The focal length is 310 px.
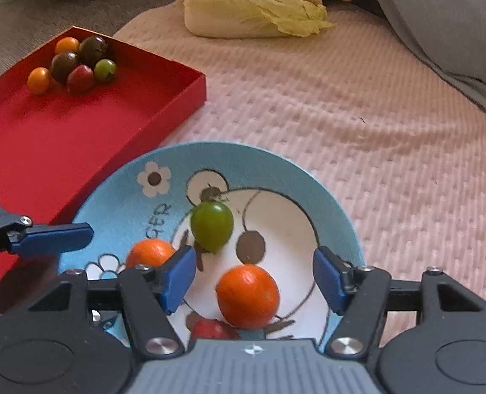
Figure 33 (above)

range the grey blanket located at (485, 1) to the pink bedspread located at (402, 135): 28.6 cm
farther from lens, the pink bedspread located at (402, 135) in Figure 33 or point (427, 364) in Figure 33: the pink bedspread located at (402, 135) in Figure 33
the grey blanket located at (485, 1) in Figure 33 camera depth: 27.7 cm
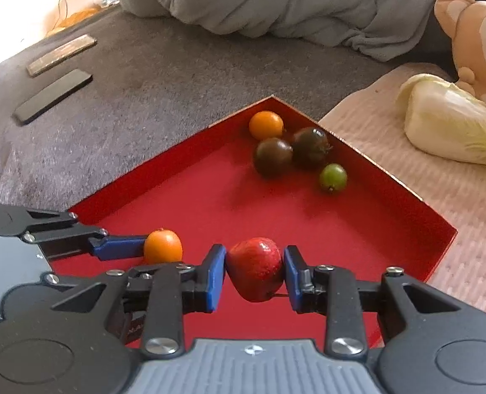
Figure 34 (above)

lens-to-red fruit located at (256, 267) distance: 13.0 cm
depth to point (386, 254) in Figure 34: 24.6 cm
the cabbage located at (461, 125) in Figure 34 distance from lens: 26.7 cm
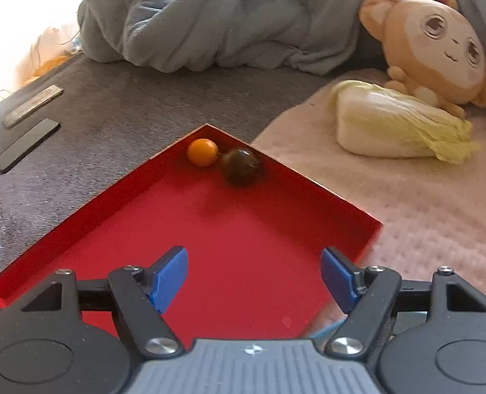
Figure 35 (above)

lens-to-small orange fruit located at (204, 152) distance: 35.5 cm
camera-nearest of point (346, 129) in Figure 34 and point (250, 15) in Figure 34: point (346, 129) in Figure 34
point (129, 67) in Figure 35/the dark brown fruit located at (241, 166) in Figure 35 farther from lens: point (129, 67) in Figure 35
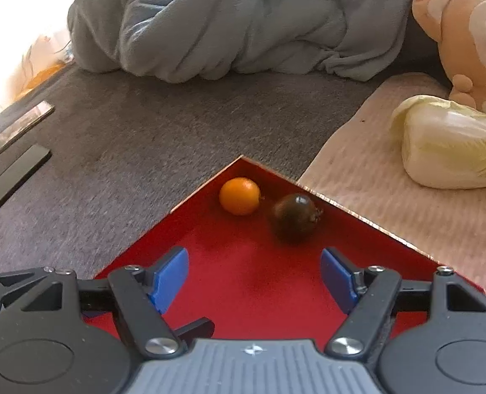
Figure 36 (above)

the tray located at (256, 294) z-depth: 23.3 cm
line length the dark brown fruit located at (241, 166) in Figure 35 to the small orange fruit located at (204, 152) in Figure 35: 5.6 cm
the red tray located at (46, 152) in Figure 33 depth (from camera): 26.1 cm
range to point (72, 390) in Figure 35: 4.1 cm
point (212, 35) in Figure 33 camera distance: 35.7 cm
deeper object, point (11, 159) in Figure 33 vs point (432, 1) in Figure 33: point (432, 1) in Figure 33
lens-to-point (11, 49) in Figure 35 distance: 119.0 cm
